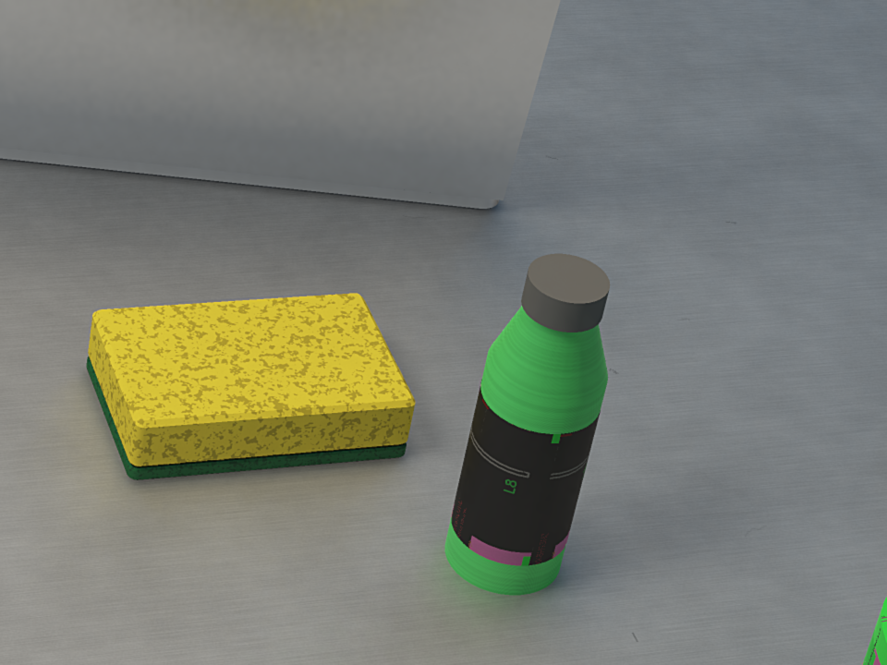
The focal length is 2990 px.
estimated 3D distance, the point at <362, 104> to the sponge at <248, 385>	0.6 ft
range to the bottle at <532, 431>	3.6 ft
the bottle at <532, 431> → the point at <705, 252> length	0.9 ft
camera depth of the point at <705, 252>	4.4 ft
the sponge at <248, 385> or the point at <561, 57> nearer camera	the sponge at <248, 385>
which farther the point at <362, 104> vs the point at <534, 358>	the point at <362, 104>
